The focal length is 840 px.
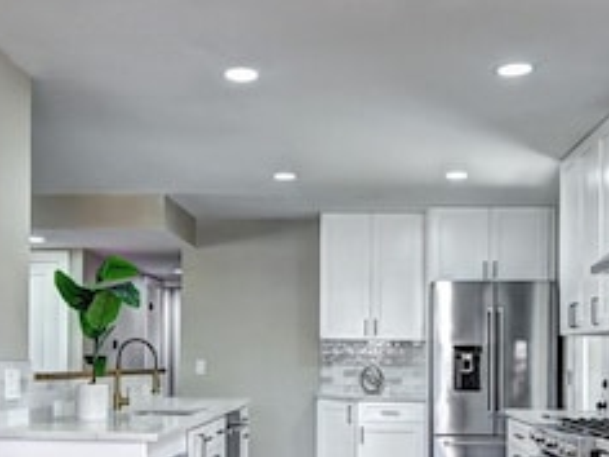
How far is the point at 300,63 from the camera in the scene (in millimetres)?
3397

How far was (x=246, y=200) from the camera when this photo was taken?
6.29 metres

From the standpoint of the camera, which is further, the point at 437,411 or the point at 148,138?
the point at 437,411

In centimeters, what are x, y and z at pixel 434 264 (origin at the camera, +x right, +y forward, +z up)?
(100, 642, -29)

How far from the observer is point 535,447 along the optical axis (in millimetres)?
4163

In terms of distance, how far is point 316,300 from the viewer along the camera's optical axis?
23.2 ft

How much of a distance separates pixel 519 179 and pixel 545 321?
121 cm

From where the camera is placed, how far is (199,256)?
7.20 m

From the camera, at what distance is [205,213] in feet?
22.7

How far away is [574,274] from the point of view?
15.4ft

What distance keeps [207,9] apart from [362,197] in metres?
3.46

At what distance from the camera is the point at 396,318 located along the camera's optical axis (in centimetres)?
654

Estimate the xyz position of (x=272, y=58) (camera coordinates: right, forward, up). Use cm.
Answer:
(-13, 334, 65)

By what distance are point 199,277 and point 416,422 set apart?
88.6 inches

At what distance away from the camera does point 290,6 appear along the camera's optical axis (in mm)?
2859

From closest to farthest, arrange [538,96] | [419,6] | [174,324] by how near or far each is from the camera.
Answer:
[419,6] < [538,96] < [174,324]

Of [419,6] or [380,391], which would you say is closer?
[419,6]

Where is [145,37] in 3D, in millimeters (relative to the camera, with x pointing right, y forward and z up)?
(-577, 3124, 683)

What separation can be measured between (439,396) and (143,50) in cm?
379

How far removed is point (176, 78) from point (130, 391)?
7.72 ft

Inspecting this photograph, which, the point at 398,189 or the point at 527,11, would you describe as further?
the point at 398,189

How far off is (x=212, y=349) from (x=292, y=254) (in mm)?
1069

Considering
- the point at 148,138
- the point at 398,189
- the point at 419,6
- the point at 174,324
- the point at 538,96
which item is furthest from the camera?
the point at 174,324
